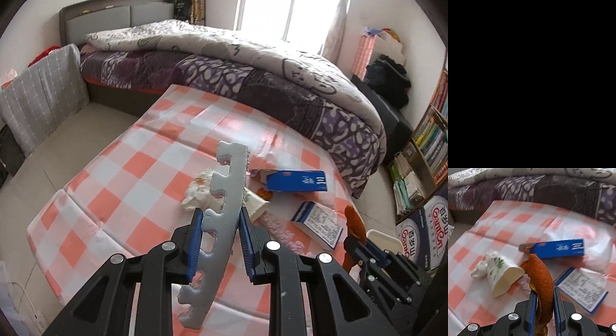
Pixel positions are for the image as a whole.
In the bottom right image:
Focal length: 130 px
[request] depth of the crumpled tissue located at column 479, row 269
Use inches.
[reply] around 11.4 in
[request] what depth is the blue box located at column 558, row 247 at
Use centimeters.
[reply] around 27.1 cm
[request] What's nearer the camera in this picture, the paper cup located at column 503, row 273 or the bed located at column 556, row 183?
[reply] the paper cup
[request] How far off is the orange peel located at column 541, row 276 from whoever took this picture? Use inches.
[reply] around 4.4 in
